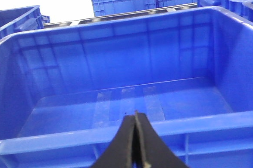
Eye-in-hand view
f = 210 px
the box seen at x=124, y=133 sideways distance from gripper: 0.5 cm left
